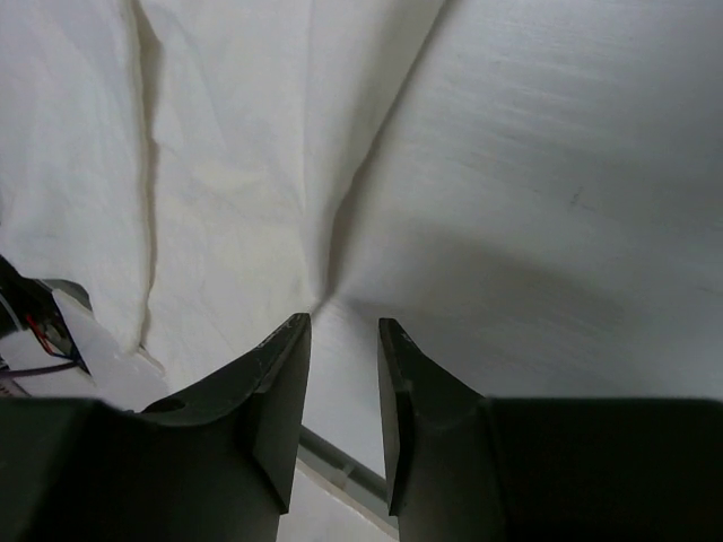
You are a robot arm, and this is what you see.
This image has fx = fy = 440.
Prompt: How far is the point at [438, 166] away from the shirt seen at [227, 169]? Roughly is fine.
Response: About 3 inches apart.

Prompt: What distance separates the point at [307, 351] from the point at [123, 379]? Roughly is fine.
Response: About 12 inches apart.

Prompt: How far from the camera would you say the shirt seen at [227, 169] is? Roughly is fine.
Response: 7 inches from the camera.

Prompt: Quick one: depth of the point at [123, 379]? Roughly is fine.
Response: It's about 15 inches away.

Prompt: How far into the scene is the point at [206, 164], counting from the camera? Roughly is fine.
Response: Roughly 7 inches.

Prompt: From this vantage point, how far off is the point at [307, 351]? Roughly is fine.
Response: I'd estimate 6 inches.

